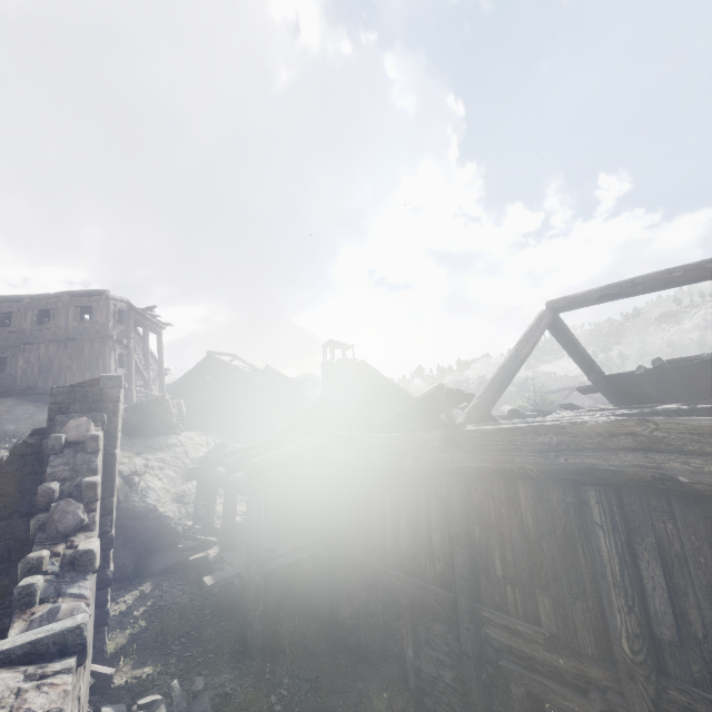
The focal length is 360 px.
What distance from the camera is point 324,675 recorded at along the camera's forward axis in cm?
755

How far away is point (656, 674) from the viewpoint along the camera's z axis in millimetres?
4109

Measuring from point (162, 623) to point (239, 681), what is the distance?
3.63 metres

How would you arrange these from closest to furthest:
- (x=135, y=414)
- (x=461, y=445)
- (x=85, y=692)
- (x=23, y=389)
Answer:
(x=85, y=692), (x=461, y=445), (x=135, y=414), (x=23, y=389)

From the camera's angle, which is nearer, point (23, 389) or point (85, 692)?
point (85, 692)

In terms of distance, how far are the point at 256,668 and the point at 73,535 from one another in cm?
528

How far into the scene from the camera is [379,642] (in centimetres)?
822

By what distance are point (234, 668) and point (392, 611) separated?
456 cm

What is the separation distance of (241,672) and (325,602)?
254 cm

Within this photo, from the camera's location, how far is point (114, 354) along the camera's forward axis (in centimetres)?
2148

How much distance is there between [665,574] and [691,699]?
1.21 m

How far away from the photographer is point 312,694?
709 centimetres

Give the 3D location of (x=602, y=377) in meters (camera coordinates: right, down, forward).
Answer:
(7.65, 0.67, 11.05)

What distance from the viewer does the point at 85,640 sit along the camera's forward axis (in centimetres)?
362

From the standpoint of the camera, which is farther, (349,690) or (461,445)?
(349,690)

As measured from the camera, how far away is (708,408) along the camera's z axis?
5.55 meters

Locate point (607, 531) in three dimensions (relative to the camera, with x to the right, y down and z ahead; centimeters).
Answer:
(319, 222, 451)

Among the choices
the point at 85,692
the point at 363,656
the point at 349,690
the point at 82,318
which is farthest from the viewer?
the point at 82,318

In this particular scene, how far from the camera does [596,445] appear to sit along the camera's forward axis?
4.79 m

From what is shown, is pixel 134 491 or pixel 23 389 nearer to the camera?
pixel 134 491

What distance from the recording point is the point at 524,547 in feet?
17.9

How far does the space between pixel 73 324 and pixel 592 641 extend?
85.8 feet

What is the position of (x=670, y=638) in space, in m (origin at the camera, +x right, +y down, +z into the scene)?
(3.52, 3.16, 3.99)
